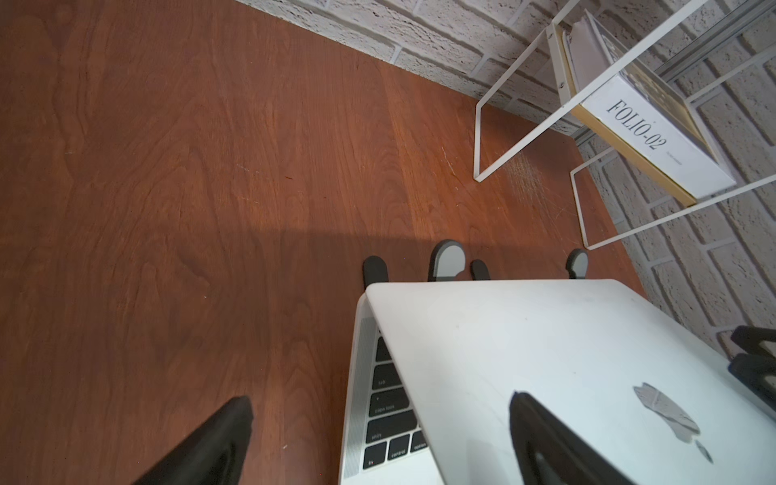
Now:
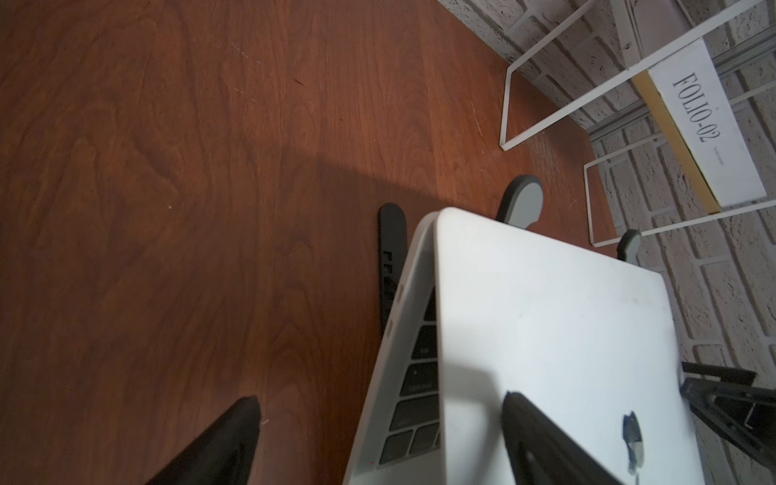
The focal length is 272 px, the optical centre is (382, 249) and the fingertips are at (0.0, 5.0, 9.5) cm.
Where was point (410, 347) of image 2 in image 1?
[369, 380]
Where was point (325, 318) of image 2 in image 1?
[325, 360]
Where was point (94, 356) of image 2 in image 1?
[166, 410]
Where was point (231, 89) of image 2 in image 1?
[239, 198]
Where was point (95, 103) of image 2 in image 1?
[152, 236]
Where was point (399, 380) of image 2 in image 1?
[366, 405]
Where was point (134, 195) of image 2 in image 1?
[181, 294]
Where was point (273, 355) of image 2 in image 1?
[286, 395]
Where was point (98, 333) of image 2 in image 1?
[167, 394]
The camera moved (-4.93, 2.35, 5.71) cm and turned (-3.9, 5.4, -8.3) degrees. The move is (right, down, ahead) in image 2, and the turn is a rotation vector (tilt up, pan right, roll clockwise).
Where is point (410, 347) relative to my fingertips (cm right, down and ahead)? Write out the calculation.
Same point in image 1: (369, 380)
Lens distortion: small
With the camera's turn undone = (369, 380) rotated by (3.9, -5.4, 8.3) degrees = (327, 354)
Disparity in x = 327 - 410 = -83 px
Pixels from centre = 327 - 382 = -55 px
Depth = (focal length · move right - pixels from centre · move ahead) / disparity = (272 · (-4.93) - (-55) · 5.71) / (-83) = (-1340.96 - (-314.05)) / (-83) = -1026.91 / (-83) = 12.4 cm
Right of the camera ≈ 1.3 cm
Down from the camera ≈ 4.2 cm
From the fingertips = (right, down, depth) - fingertips = (1.3, 4.2, 12.4) - (0.0, 5.0, 9.5) = (1.3, -0.8, 2.9) cm
Between the fingers? no
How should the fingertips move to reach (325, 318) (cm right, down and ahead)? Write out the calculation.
Same point in image 1: (325, 360)
Lens distortion: small
With the camera's turn undone = (325, 360) rotated by (3.9, -5.4, 8.3) degrees = (285, 331)
Disparity in x = 285 - 325 = -40 px
Pixels from centre = 285 - 382 = -97 px
Depth = (focal length · move right - pixels from centre · move ahead) / disparity = (272 · (-4.93) - (-97) · 5.71) / (-40) = (-1340.96 - (-553.87)) / (-40) = -787.09 / (-40) = 19.7 cm
Right of the camera ≈ -4.1 cm
Down from the camera ≈ 4.6 cm
From the fingertips = (right, down, depth) - fingertips = (-4.1, 4.6, 19.7) - (0.0, 5.0, 9.5) = (-4.1, -0.4, 10.2) cm
Between the fingers? no
